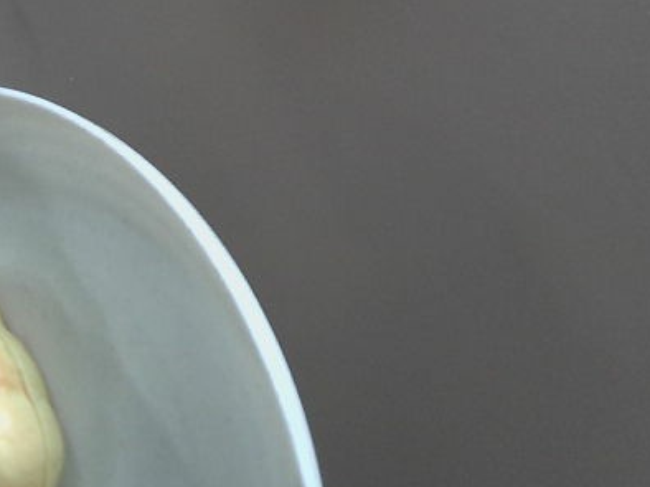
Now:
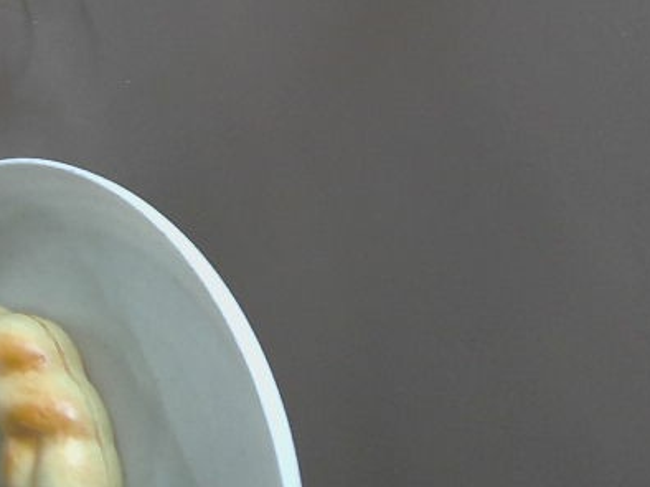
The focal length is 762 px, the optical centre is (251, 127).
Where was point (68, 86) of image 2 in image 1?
hidden
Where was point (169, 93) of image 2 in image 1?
[113, 84]
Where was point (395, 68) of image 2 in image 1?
[341, 20]
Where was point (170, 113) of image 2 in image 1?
[117, 104]
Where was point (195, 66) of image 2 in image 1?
[137, 52]
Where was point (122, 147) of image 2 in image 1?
hidden
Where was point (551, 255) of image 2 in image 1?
[528, 187]
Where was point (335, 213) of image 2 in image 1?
[298, 181]
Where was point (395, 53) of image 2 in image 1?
[340, 5]
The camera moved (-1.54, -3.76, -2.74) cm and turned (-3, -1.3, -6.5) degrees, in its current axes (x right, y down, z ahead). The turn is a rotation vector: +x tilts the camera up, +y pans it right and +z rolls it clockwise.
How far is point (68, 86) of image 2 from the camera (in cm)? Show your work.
Same point in image 1: hidden, so can't triangulate
Depth: about 54.2 cm
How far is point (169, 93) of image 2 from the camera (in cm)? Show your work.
Same point in image 1: (113, 84)
Lens distortion: small
Corrected for the turn = (113, 84) rotated by (3, 1.3, 6.5) degrees = (138, 30)
Parallax in y = 30 - 93 = -63 px
Pixels from centre = 30 - 127 = -97 px
Depth = (focal length * move down - pixels from centre * move ahead) / parallax = (762 * (-3.76) - (-97) * (-2.74)) / (-63) = (-2865.12 - 265.78) / (-63) = -3130.9 / (-63) = 49.7 cm
